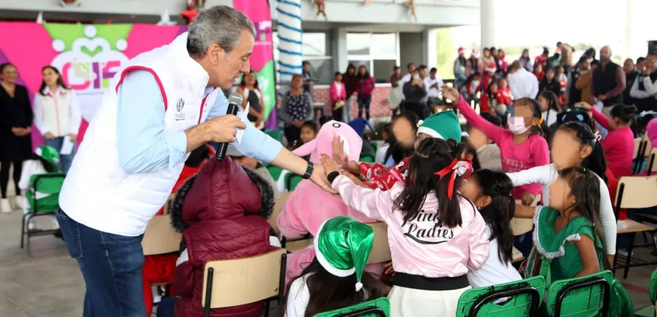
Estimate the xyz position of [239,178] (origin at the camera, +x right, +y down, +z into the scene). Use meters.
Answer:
(-0.37, 0.08, 2.58)

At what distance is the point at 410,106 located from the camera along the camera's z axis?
11852 millimetres

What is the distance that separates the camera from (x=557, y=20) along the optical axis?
19.0 meters

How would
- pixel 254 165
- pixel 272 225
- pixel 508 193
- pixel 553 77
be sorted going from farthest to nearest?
pixel 553 77 > pixel 254 165 > pixel 272 225 > pixel 508 193

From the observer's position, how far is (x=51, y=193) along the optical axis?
514 cm

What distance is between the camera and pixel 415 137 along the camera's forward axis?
4180mm

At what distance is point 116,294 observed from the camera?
209 centimetres

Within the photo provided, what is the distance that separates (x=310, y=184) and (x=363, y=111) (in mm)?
13297

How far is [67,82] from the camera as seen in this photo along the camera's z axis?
8.02m

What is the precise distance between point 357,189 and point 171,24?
287 inches

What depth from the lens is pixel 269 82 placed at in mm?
9758

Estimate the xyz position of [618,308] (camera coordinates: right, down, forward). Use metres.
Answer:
(1.25, 0.65, 2.69)

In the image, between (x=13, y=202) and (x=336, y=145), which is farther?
(x=13, y=202)

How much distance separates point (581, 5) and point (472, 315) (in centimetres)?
1861

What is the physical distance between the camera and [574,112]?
6195 millimetres

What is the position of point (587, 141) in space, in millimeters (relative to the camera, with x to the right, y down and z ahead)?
(1391, -90, 3352)

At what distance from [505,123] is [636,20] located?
10428mm

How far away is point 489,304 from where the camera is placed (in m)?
2.19

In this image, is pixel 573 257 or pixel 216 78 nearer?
pixel 216 78

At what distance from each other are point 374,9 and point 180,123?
16.0m

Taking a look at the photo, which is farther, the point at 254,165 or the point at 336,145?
the point at 254,165

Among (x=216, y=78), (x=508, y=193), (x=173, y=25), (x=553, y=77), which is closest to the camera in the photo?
(x=216, y=78)

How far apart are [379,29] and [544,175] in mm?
16775
